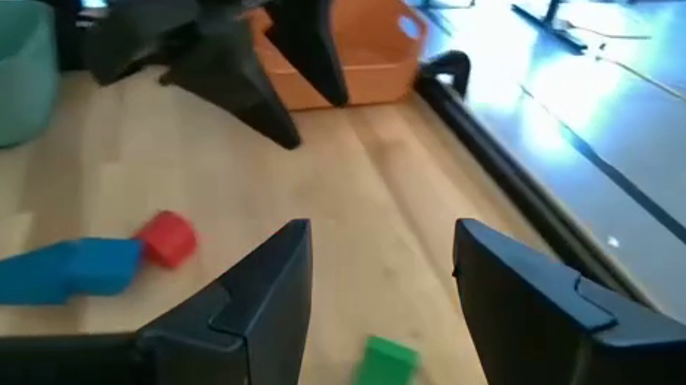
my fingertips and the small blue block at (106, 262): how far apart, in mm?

About 240 mm

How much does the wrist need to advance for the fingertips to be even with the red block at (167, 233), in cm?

About 17.9 cm

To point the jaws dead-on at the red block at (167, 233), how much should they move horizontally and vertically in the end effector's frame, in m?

Left by 0.127 m, then down by 0.101 m

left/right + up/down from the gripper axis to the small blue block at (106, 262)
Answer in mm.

Left by 155 mm, then down by 104 mm

